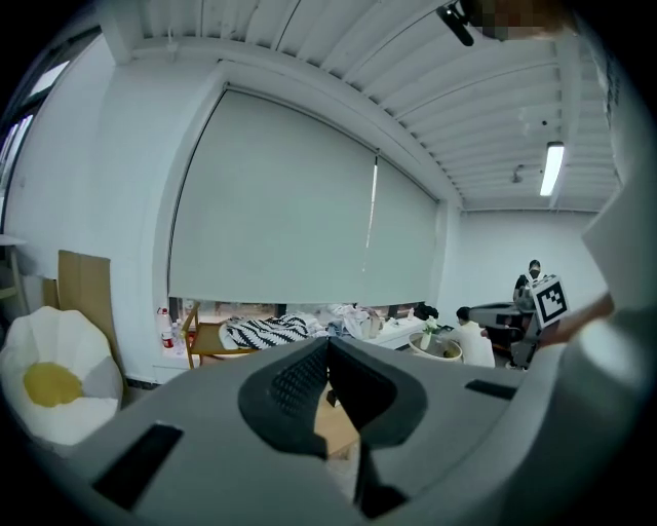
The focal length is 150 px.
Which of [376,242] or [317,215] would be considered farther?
[376,242]

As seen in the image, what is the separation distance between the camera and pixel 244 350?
0.670 m

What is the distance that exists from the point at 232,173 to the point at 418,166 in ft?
7.265

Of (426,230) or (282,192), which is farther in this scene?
(426,230)

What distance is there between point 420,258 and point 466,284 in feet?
4.899

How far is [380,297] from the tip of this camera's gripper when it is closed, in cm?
187.8

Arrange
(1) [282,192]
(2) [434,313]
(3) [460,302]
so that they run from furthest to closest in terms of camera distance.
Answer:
(3) [460,302]
(2) [434,313]
(1) [282,192]

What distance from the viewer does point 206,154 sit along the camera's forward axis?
0.831 meters

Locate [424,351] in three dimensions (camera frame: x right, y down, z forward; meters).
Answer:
(0.918, 0.840, 1.229)

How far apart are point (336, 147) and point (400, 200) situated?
1.087 metres

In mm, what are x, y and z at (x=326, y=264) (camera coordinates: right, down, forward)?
(-11, 6, 1421)

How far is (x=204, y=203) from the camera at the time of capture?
89.0 centimetres

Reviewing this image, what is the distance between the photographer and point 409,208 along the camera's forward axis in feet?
6.496

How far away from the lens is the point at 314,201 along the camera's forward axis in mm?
1295

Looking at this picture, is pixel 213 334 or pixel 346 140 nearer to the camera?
pixel 213 334

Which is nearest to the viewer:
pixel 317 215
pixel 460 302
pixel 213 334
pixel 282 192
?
pixel 213 334

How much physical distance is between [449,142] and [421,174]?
1.951 feet

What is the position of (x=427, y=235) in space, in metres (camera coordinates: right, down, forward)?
(1.638, -0.465, 2.291)

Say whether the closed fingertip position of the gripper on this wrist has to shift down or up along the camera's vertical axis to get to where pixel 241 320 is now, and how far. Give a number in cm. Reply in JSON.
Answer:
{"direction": "down", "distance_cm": 28.6}

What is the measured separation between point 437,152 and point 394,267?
1780 millimetres

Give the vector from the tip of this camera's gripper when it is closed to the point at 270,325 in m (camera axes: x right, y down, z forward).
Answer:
(-0.380, 0.342, 0.822)

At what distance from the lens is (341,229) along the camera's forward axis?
1.460m

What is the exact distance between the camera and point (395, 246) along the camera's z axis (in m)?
1.888

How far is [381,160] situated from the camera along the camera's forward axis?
1643 millimetres

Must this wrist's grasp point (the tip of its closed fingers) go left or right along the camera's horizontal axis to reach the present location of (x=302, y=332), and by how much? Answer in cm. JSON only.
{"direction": "left", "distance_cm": 15.7}

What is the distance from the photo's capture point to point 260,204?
1.083 meters

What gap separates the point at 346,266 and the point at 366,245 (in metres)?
0.347
